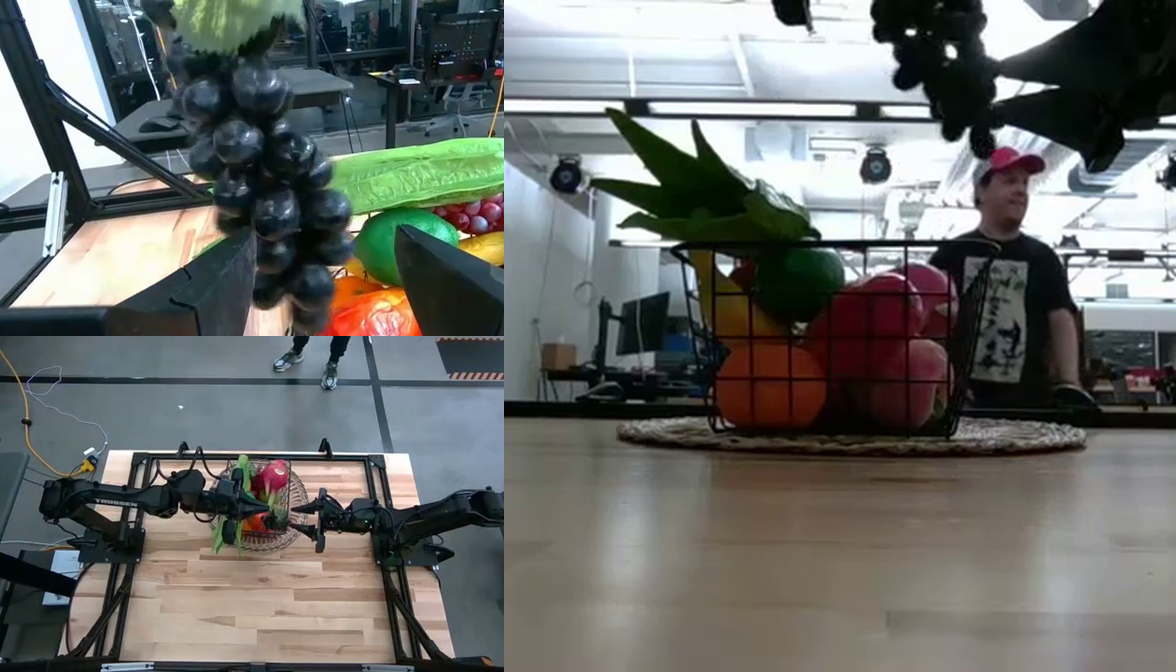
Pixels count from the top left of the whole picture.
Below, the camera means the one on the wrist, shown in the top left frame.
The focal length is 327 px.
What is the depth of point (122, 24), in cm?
309.6
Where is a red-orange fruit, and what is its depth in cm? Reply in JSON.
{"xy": [369, 328], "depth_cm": 21.9}
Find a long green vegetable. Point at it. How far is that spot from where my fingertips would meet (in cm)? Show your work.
Where the fingertips would meet: pixel (330, 236), depth ≈ 10.9 cm
Long green vegetable: pixel (434, 173), depth ≈ 25.9 cm
Ahead = object depth - fingertip depth = 25.9 - 10.9 = 15.0 cm
Right of the fingertips ≈ 9.7 cm
Down from the fingertips ≈ -2.5 cm
Distance = √(ahead² + right² + down²) = √(15.0² + 9.7² + (-2.5)²) = 18.0 cm
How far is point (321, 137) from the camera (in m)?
3.525
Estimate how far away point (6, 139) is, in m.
2.597
